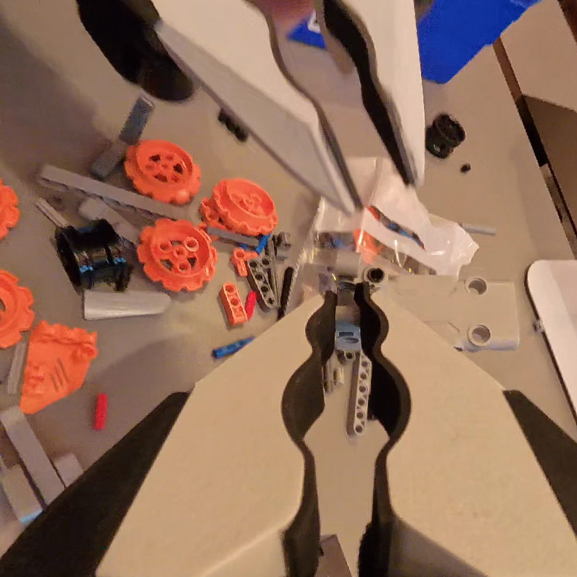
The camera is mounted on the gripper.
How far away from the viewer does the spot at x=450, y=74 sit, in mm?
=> 461 mm.
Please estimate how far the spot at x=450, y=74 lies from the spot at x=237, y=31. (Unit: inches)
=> 15.2 in.
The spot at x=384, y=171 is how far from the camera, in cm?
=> 31.5 cm.
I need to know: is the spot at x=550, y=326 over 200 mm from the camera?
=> Yes.
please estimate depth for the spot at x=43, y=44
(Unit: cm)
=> 31.8 cm.
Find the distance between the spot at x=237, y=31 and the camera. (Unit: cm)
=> 13.2 cm.
